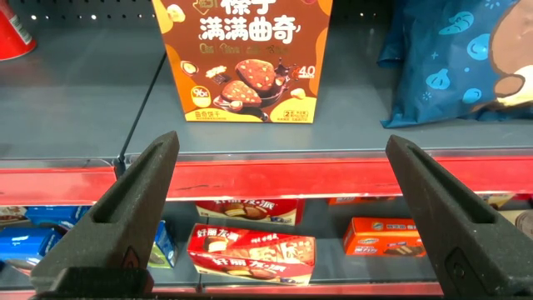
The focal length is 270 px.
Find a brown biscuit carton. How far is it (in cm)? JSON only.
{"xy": [246, 57], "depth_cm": 23.1}
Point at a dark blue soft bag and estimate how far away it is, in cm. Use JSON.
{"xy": [466, 57], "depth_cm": 23.0}
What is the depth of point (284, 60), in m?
0.231
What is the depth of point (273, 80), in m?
0.247
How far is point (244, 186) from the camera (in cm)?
26.4
